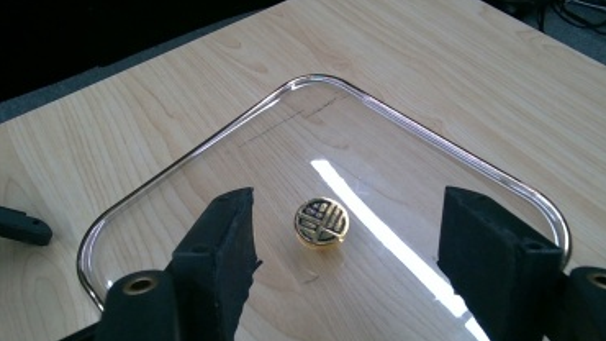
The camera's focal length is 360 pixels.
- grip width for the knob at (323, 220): 3 cm
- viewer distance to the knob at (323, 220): 21 cm
